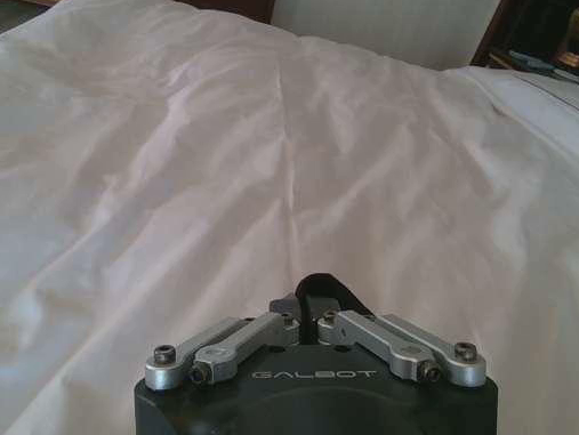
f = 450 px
(1) Work out how far the spot at pixel (304, 2) is from the camera's viewpoint. (Unit: cm) Digits only.
Solution: 296.0
(2) Estimate the depth separation of the spot at pixel (488, 46) relative to the spot at pixel (527, 242). (Unit: cm) Digits only.
Solution: 246.7
(3) Compute the depth of the spot at pixel (24, 164) in camera coordinates. (Unit: cm) Digits only.
Solution: 45.5
(4) For the log: distance between the spot at pixel (24, 164) and the spot at pixel (354, 91)? (Unit: cm) Digits only.
Solution: 65.5
